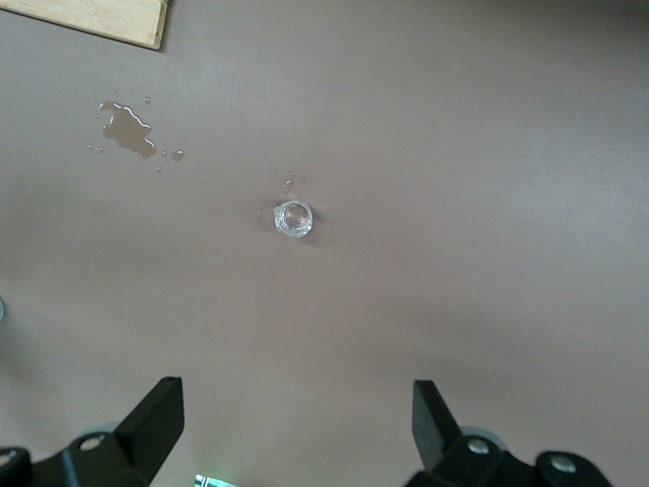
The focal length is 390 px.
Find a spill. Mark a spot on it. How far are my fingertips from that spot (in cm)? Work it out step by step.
Where the fingertips would meet: at (301, 388), depth ≈ 16.4 cm
Spill: at (127, 129), depth ≈ 56.0 cm
Forward = object depth − fingertip depth = 56.0 − 16.4 = 39.6 cm
Right of the fingertips ≈ -27.6 cm
Down from the fingertips ≈ -22.6 cm
Distance = √(forward² + right² + down²) = √(39.6² + (-27.6)² + (-22.6)²) = 53.3 cm
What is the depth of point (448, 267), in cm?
57.3
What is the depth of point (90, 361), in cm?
62.9
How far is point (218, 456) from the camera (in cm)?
64.9
